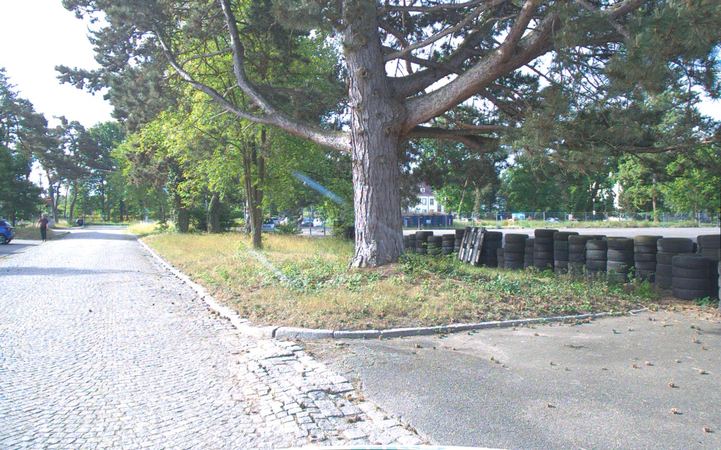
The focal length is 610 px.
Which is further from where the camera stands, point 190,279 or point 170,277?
point 170,277

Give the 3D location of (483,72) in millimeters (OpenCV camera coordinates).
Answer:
(2036, -2465, 10542)

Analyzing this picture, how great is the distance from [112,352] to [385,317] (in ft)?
11.3

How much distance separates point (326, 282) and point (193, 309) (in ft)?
7.70

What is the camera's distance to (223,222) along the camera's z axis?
48.8m

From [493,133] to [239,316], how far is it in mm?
6406

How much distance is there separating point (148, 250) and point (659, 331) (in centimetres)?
2699

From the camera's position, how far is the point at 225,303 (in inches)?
414

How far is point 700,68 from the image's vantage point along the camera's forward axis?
5920 millimetres

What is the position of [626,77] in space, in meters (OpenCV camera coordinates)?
(2.33, -1.23, 5.44)

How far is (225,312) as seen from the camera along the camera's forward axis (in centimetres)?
995

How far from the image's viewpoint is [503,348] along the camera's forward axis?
693 centimetres

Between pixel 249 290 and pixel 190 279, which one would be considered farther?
pixel 190 279

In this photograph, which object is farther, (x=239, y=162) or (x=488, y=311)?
(x=239, y=162)

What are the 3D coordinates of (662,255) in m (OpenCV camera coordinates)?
(6.12, 0.68, 12.51)

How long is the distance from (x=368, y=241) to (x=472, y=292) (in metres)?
2.85

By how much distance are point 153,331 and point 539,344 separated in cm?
506

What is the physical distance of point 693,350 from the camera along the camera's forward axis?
21.9 ft

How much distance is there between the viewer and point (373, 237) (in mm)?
11595

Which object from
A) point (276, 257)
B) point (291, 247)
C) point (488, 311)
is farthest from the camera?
point (291, 247)

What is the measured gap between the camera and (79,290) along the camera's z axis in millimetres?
12803

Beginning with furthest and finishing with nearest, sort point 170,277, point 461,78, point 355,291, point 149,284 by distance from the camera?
1. point 170,277
2. point 149,284
3. point 461,78
4. point 355,291

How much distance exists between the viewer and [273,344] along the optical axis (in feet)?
24.0
